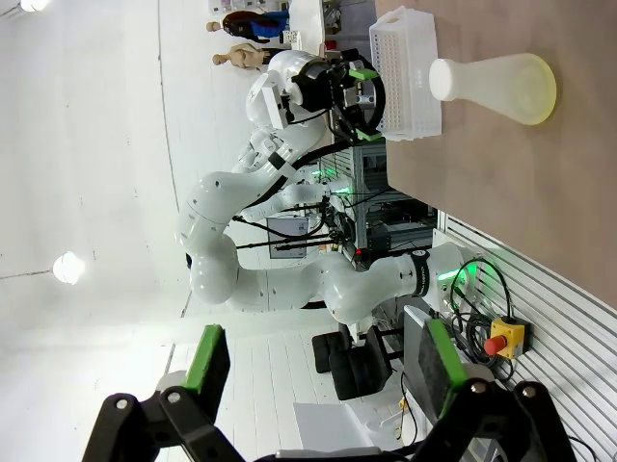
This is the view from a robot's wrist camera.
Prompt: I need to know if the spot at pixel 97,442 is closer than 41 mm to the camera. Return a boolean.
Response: False

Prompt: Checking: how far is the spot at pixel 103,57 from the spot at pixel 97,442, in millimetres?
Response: ~4454 mm

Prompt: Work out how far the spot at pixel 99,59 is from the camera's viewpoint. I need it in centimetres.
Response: ~319.9 cm

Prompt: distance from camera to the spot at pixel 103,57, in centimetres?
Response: ~320.3 cm

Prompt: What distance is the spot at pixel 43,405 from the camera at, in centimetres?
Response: ~221.8 cm

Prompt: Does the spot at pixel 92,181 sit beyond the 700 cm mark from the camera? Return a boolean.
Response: False

